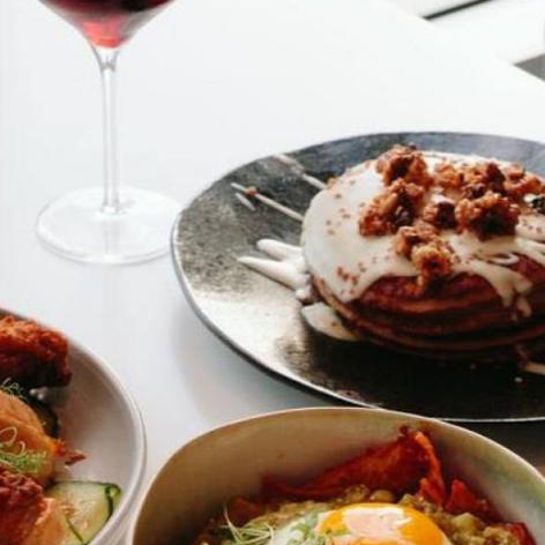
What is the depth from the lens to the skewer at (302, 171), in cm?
150.9
